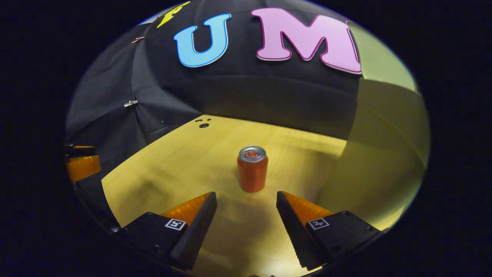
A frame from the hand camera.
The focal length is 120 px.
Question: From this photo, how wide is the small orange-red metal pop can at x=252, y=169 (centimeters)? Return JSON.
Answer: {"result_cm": 6.0}

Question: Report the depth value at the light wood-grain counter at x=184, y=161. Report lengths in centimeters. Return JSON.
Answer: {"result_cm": 38.6}

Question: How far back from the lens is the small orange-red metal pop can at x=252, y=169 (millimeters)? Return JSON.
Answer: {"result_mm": 229}

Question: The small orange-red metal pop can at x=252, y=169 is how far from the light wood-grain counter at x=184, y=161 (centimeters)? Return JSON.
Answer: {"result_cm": 27.4}

